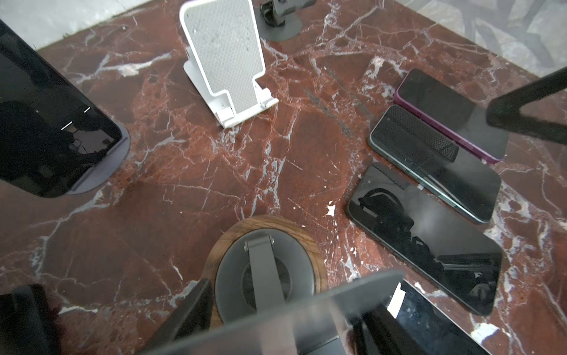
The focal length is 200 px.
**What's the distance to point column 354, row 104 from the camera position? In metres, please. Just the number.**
0.262

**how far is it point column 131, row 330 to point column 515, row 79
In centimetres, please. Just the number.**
57.2

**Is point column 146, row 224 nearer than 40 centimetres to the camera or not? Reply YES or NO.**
YES

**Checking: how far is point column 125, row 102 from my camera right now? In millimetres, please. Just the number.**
231

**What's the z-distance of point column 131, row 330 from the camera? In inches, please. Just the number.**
5.9

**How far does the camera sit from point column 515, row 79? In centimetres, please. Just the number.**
31.6

